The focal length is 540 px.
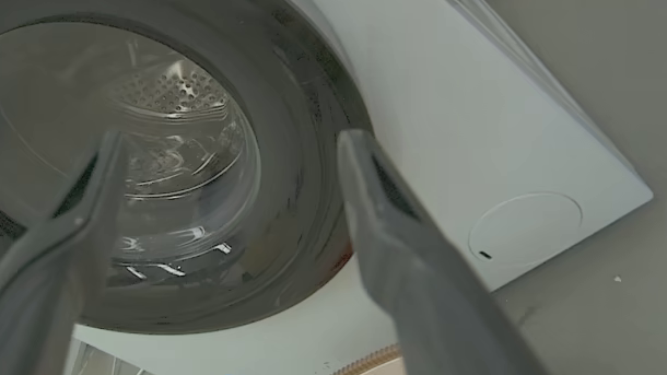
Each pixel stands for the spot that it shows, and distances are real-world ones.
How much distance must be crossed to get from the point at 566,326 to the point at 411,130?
296 millimetres

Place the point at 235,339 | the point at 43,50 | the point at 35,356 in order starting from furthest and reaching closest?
the point at 235,339, the point at 43,50, the point at 35,356

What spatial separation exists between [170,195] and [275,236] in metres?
0.15

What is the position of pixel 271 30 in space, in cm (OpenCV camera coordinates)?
(-4.2, -10.7, 35.8)

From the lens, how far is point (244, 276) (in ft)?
1.88

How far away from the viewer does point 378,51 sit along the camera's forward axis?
451mm

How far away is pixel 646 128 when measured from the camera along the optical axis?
0.69m

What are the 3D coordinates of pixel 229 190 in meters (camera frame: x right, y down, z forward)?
(-0.113, 0.004, 0.576)

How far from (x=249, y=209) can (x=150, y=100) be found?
0.15 metres

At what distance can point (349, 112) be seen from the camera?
0.41 m

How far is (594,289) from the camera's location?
2.121 ft

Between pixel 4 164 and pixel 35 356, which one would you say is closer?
pixel 35 356

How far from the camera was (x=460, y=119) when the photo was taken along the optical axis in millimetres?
510

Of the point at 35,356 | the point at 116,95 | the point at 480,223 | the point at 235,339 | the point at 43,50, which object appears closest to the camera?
the point at 35,356

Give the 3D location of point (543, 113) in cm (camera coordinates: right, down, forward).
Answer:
(18.2, -6.8, 51.7)

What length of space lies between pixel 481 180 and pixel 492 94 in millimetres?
99

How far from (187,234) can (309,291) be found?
0.15m

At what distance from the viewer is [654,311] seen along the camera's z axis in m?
0.60

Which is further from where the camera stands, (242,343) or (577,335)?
(242,343)

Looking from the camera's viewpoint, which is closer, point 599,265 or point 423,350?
point 423,350

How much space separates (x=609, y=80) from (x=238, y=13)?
1.902ft

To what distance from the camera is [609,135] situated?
71.9 centimetres

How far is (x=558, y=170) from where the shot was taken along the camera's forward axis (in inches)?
22.31
